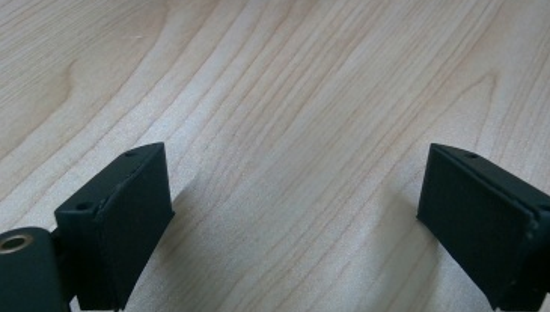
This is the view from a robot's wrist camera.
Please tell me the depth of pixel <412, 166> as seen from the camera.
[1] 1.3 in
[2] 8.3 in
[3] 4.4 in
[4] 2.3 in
3
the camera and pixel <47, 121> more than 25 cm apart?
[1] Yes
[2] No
2
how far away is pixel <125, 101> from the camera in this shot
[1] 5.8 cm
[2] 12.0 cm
2
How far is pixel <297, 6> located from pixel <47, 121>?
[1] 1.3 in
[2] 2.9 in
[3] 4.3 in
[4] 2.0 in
3
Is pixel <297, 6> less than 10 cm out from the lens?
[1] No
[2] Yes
1
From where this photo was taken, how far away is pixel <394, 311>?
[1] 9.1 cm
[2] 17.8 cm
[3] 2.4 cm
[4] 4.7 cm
1
